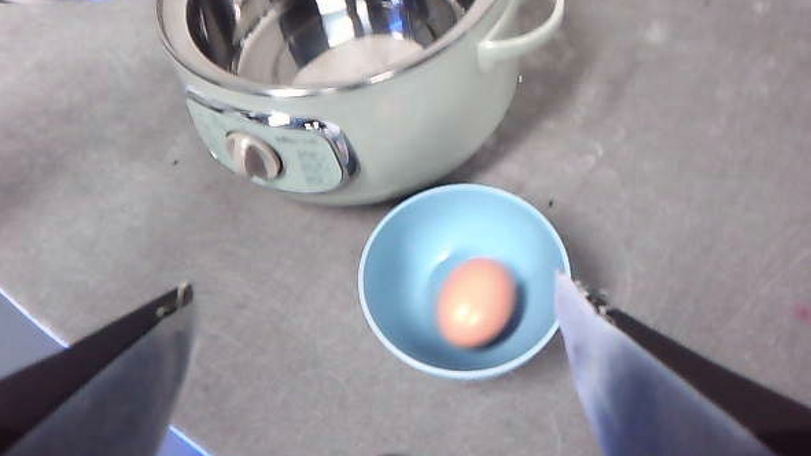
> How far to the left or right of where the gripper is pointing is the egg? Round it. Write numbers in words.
Right by two inches.
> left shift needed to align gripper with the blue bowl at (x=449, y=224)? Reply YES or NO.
NO.
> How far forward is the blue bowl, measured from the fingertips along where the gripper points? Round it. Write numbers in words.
Ten inches.
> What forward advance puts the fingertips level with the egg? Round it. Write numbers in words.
Eight inches.
